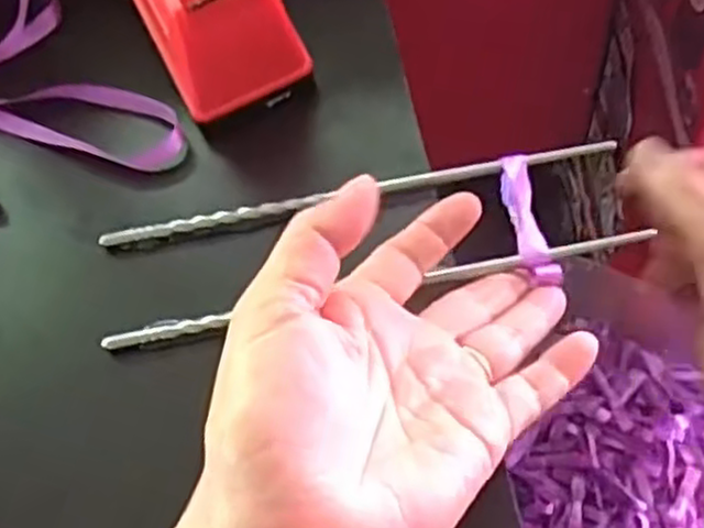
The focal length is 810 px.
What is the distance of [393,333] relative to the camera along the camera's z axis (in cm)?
26.2

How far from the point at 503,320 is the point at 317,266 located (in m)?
0.086

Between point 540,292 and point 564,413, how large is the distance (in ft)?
1.424

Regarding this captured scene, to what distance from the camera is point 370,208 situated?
25.3 cm

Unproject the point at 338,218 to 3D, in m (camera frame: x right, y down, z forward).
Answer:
(-0.004, -0.014, 0.246)

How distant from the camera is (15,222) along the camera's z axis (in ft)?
1.220

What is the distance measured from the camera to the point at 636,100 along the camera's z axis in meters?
0.664

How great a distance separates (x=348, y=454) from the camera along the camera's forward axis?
0.733 ft

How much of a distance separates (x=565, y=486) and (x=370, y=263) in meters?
0.456

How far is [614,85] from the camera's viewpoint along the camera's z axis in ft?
2.412

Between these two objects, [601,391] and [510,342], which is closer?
[510,342]

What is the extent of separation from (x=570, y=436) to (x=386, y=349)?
488mm

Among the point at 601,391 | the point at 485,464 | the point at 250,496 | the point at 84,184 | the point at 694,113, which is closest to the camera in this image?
the point at 250,496

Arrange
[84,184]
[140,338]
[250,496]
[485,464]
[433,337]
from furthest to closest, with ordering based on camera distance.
[84,184] > [140,338] > [433,337] > [485,464] > [250,496]

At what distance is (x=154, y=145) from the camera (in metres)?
0.375

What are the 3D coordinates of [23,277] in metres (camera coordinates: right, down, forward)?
(-0.145, 0.006, 0.357)

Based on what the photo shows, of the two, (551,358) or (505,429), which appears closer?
(505,429)

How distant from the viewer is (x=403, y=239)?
0.298m

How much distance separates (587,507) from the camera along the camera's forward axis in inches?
25.59

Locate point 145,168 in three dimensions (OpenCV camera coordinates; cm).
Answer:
(-9.5, -4.4, 37.5)

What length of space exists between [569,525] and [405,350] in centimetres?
45.4

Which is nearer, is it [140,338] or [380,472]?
[380,472]

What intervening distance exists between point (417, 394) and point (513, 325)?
2.33 inches
